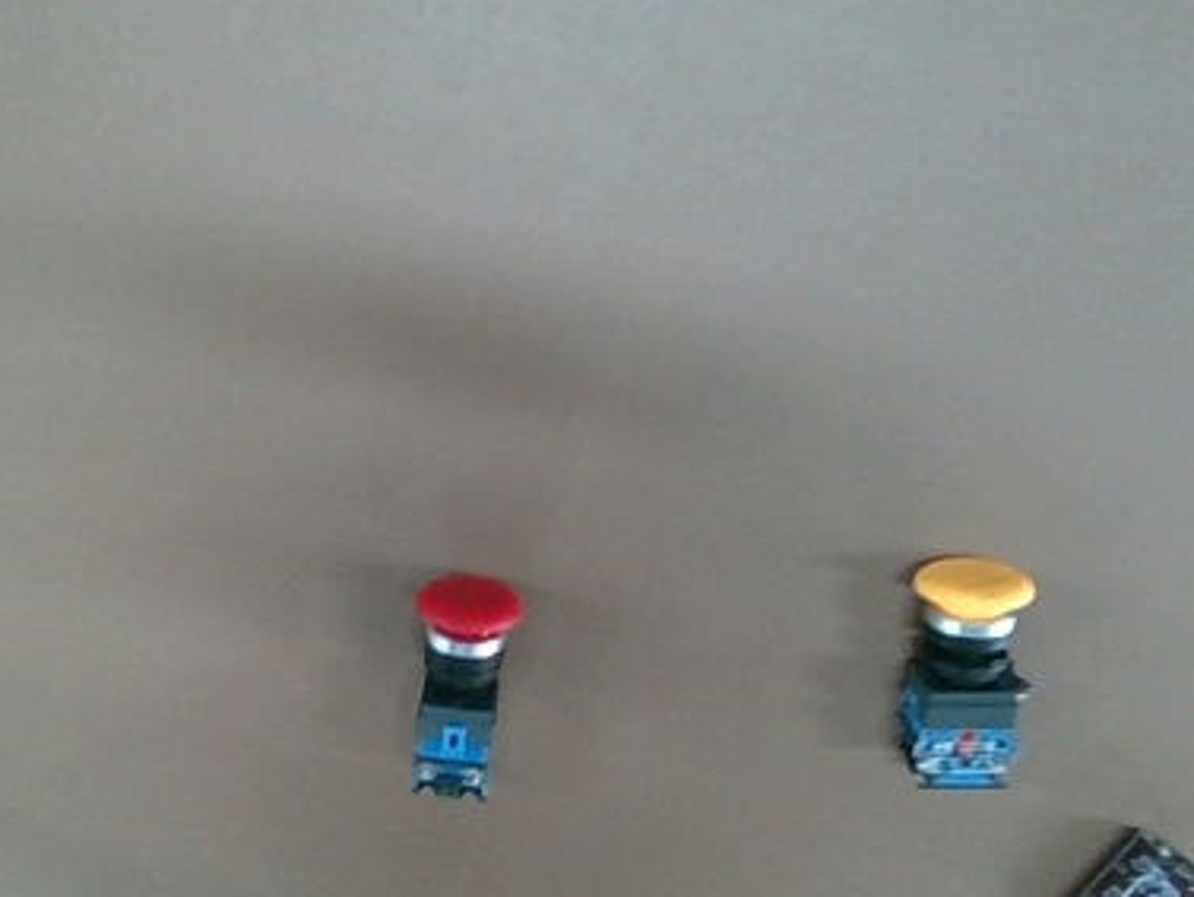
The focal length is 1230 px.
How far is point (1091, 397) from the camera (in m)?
0.424
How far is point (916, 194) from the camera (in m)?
0.408
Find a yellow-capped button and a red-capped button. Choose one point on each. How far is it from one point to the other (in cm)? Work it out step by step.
Yellow-capped button: at (964, 587), depth ≈ 42.6 cm
Red-capped button: at (470, 610), depth ≈ 44.0 cm
Offset in the image plane ≈ 17.2 cm
Depth offset = 44.0 − 42.6 = 1.4 cm
Distance = √(offset in the image plane² + depth offset²) = √(17.2² + 1.4²) = 17.3 cm
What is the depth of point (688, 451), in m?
0.443
